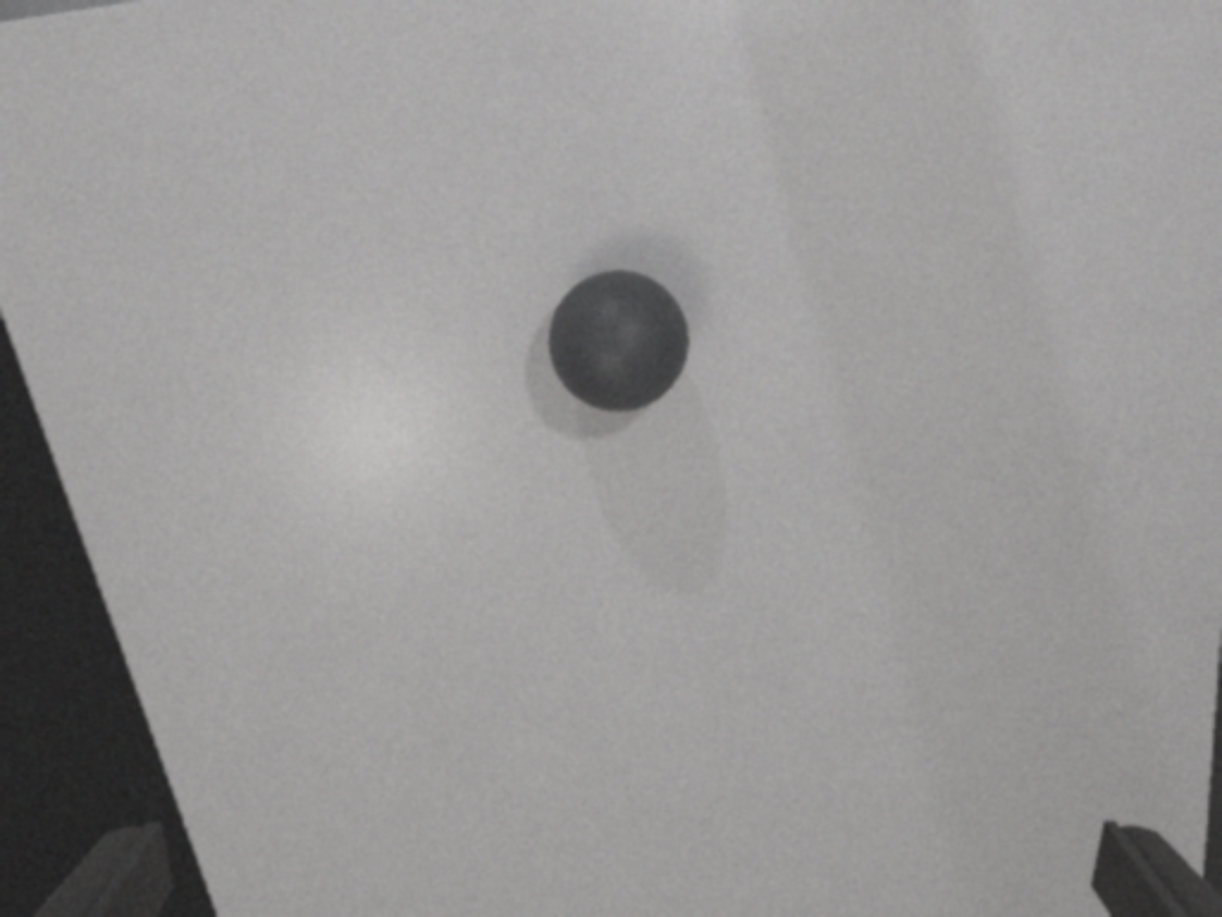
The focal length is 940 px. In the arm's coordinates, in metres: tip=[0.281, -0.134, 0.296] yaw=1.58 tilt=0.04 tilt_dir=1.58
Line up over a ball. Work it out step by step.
Ball: pixel (619, 340)
Spot straight below the gripper: (585, 350)
Error right in the image ≈ 0.013 m
Error up in the image ≈ 0.005 m
Image right, in the arm's axes = (cos(yaw), sin(yaw)) = (cos(1.58), sin(1.58)) = (-0.009, 1.000)
Image up, in the arm's axes = (-sin(yaw), cos(yaw)) = (-1.000, -0.009)
Move = error right × image right + error up × image up = 0.013 × (-0.009, 1.000) + 0.005 × (-1.000, -0.009) = (-0.005, 0.013) m
Goal = tip + move = (0.281, -0.134) + (-0.005, 0.013) = (0.276, -0.121) m
Length of the move = √((-0.005)² + 0.013²) = 0.014 m
Lined up to begin with (within 0.02 m)? 0.014 < 0.02, so yes
